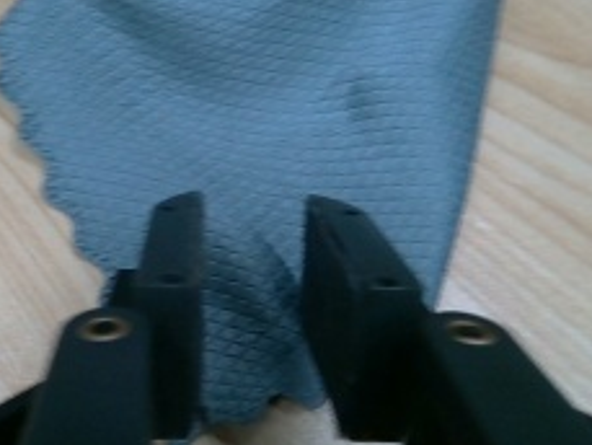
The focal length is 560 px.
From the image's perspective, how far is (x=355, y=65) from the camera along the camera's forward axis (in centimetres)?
12.8

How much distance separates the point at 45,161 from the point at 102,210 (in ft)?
0.063

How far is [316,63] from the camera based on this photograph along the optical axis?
0.414ft

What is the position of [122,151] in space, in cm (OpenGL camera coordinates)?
(-3.4, 1.4, -10.5)

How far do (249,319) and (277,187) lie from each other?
2.6cm

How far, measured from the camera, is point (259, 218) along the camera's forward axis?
0.103 metres

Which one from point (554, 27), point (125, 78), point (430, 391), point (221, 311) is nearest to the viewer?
point (430, 391)

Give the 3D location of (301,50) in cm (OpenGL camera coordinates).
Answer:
(0.1, 3.8, -12.5)

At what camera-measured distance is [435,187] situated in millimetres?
113

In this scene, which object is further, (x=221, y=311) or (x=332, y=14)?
(x=332, y=14)

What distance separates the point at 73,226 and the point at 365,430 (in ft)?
0.212

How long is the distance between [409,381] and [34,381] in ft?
0.216

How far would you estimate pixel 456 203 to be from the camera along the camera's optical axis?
0.118 metres

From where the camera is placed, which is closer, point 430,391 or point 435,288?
point 430,391

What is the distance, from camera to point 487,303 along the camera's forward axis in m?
0.123

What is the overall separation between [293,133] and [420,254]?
1.35 inches

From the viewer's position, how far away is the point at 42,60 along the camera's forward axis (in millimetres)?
114

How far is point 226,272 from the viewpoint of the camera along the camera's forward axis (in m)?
0.096

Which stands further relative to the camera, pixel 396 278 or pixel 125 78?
pixel 125 78

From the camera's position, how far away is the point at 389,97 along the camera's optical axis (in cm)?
12.2

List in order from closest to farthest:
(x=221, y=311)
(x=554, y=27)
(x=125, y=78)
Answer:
(x=221, y=311) → (x=125, y=78) → (x=554, y=27)

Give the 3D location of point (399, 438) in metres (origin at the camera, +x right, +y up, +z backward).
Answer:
(0.013, -0.028, -0.075)
